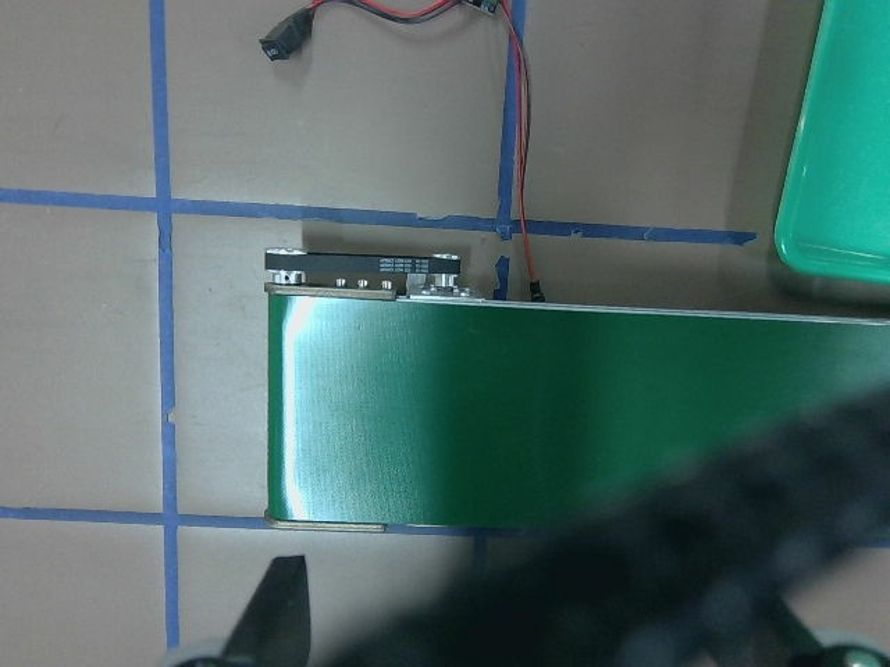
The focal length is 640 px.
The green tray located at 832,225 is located 433 mm from the end effector's fingertips.
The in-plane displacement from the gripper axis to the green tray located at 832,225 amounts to 269 mm to the right and 105 mm up.
